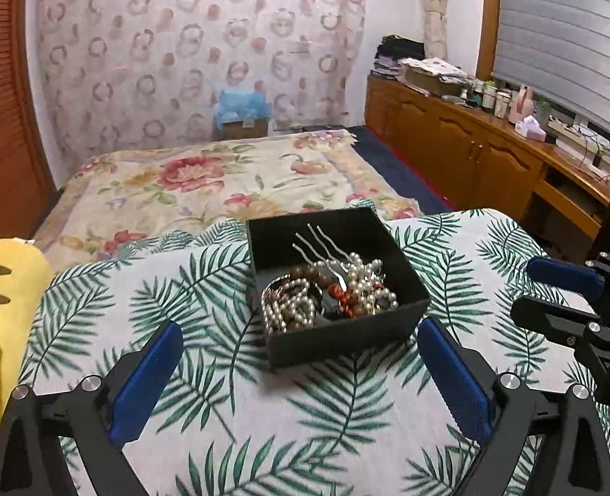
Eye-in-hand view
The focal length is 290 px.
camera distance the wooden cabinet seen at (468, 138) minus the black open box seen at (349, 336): 1.1 m
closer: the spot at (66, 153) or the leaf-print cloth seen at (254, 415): the leaf-print cloth seen at (254, 415)
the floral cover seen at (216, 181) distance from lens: 1.0 m
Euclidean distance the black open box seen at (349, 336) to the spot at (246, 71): 2.0 m
